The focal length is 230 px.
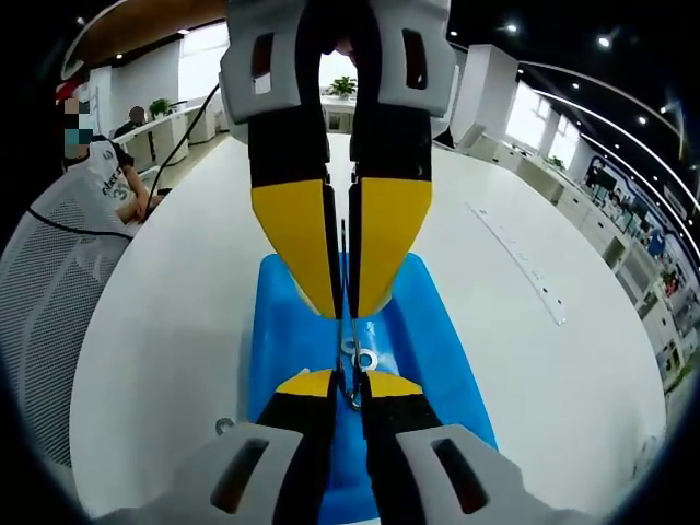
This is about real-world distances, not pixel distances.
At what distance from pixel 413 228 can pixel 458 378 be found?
10.4 cm

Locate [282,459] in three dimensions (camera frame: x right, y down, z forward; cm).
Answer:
(-1.9, 5.1, 4.3)

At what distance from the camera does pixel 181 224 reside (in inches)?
9.99

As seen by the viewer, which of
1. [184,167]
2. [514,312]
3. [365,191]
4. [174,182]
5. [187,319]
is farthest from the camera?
[184,167]

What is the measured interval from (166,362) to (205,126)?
4.275m

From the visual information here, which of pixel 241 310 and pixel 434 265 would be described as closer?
pixel 241 310

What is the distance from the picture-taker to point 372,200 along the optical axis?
0.062m

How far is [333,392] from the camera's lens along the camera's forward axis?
84mm

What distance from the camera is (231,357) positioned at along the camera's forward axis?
0.493 feet

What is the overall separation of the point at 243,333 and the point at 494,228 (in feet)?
1.354

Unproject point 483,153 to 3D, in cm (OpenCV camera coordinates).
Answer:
(200.7, -173.5, 281.8)

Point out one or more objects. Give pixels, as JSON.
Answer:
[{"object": "thin tweezers", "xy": [357, 345]}]

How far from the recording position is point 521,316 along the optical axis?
21.7 cm

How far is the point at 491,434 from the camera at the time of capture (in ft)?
0.272

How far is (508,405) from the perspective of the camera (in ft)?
0.464

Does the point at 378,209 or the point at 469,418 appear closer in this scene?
the point at 378,209

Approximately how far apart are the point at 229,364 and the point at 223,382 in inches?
0.59

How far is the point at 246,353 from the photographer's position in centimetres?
15.5
